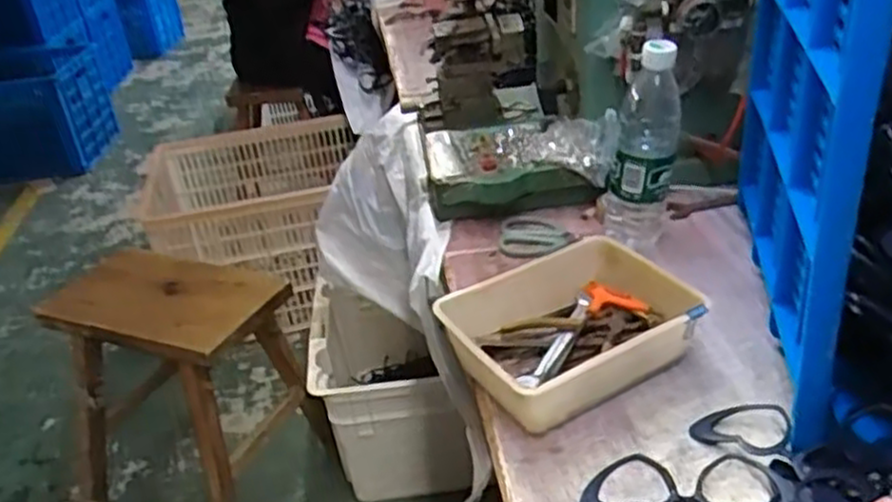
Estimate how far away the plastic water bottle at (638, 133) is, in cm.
81.3
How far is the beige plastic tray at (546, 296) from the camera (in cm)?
68.7
